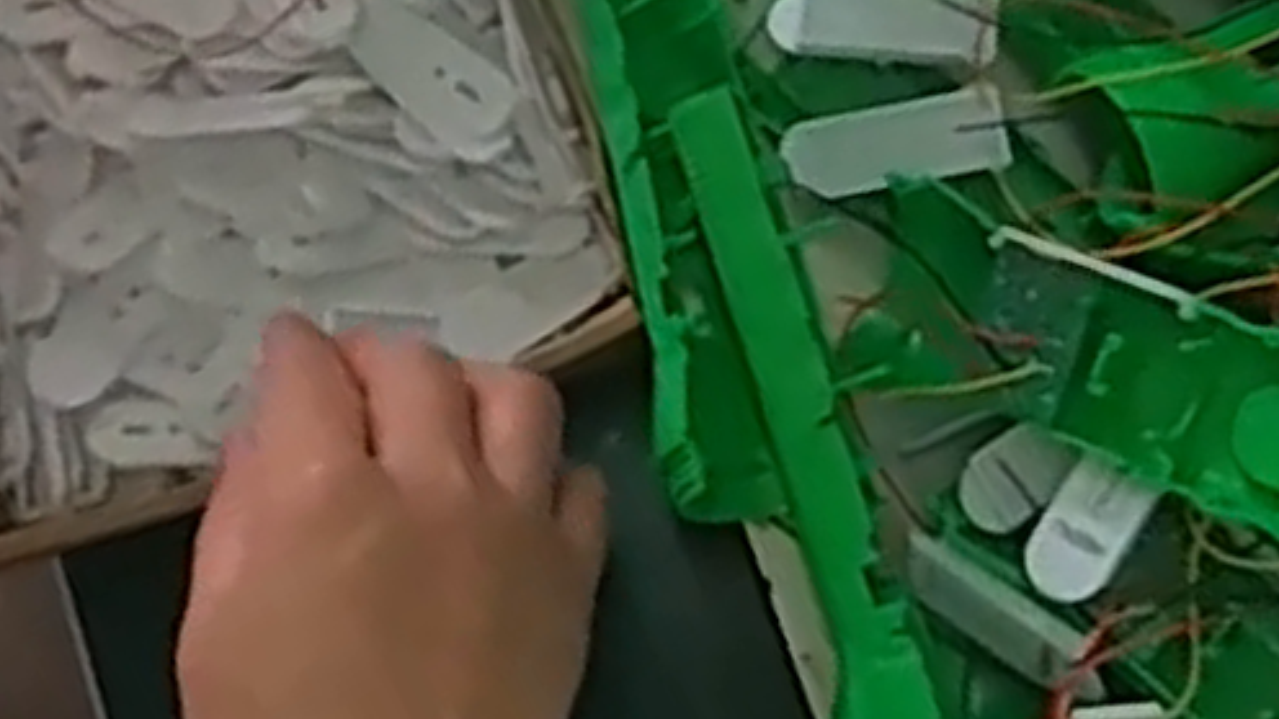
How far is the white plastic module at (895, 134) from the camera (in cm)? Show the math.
Edge pixels: (783, 163), (1006, 120)
True size ≈ 5.7 cm
Size in the image = sqrt((1006 - 783)^2 + (163 - 120)^2) = 227 px
Focal length ≈ 1900 px
Depth = focal length * true size / size in the image = 1900 * 5.7 / 227 = 47.7 cm
